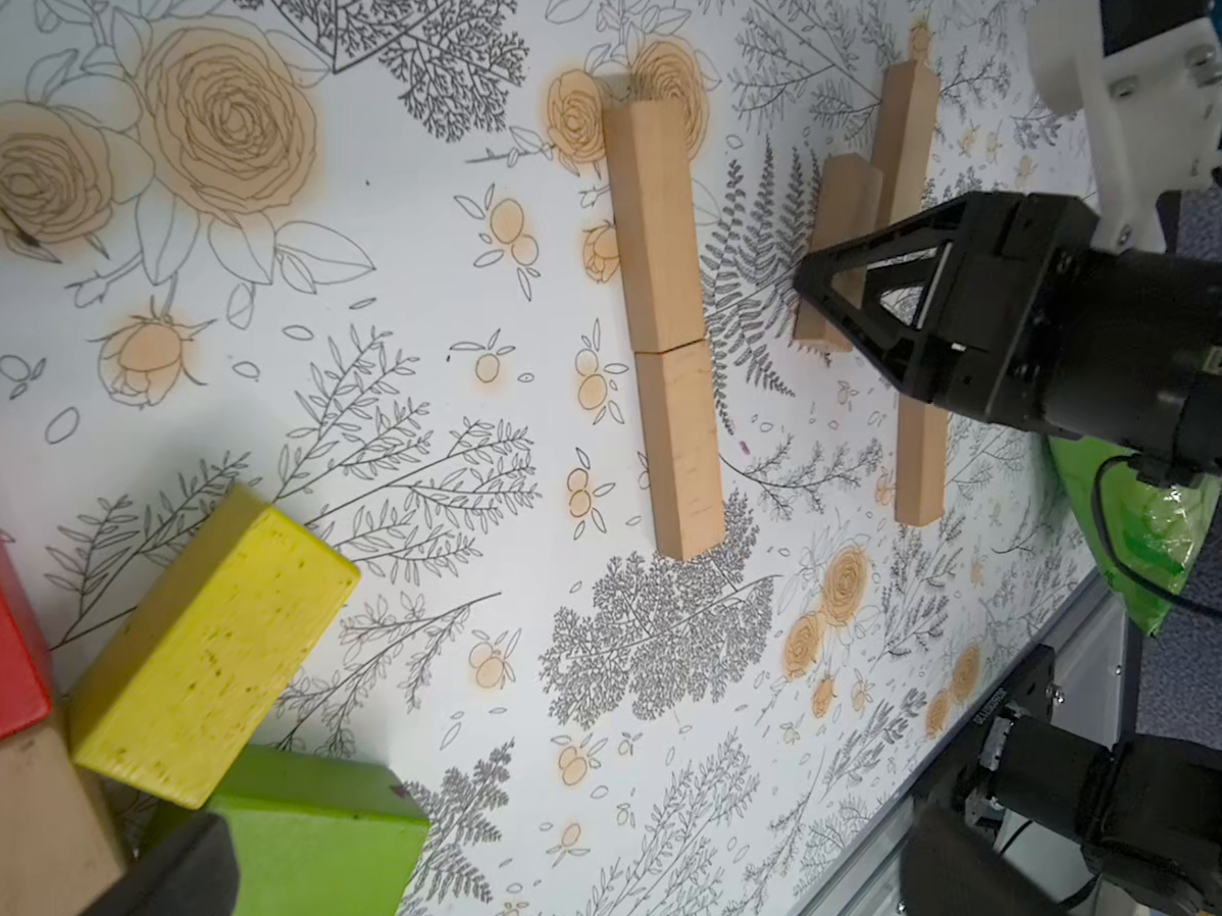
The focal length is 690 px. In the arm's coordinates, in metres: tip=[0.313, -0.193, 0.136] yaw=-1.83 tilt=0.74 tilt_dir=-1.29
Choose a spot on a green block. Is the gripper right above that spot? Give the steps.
Green block: at (311, 841)
Spot straight below the gripper: (332, 646)
Error right in the image ~ -0.007 m
Error up in the image ~ -0.045 m
Image right, in the arm's axes = (cos(yaw), sin(yaw)) = (cos(-1.83), sin(-1.83)) = (-0.256, -0.967)
Image up, in the arm's axes = (-sin(yaw), cos(yaw)) = (0.967, -0.256)
Move = error right * image right + error up * image up = -0.007 * (-0.256, -0.967) + (-0.045) * (0.967, -0.256) = (-0.042, 0.018) m
Target = tip + move = (0.313, -0.193) + (-0.042, 0.018) = (0.271, -0.175) m
Distance to move = sqrt((-0.042)**2 + 0.018**2) = 0.046 m
Lined up (within 0.02 m)? 0.046 >= 0.02, so no
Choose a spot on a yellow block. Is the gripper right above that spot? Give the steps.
Yellow block: at (214, 631)
Spot straight below the gripper: (332, 646)
Error right in the image ~ -0.025 m
Error up in the image ~ 0.009 m
Image right, in the arm's axes = (cos(yaw), sin(yaw)) = (cos(-1.83), sin(-1.83)) = (-0.256, -0.967)
Image up, in the arm's axes = (-sin(yaw), cos(yaw)) = (0.967, -0.256)
Move = error right * image right + error up * image up = -0.025 * (-0.256, -0.967) + 0.009 * (0.967, -0.256) = (0.015, 0.022) m
Target = tip + move = (0.313, -0.193) + (0.015, 0.022) = (0.328, -0.171) m
Distance to move = sqrt(0.015**2 + 0.022**2) = 0.027 m
Lined up (within 0.02 m)? 0.027 >= 0.02, so no
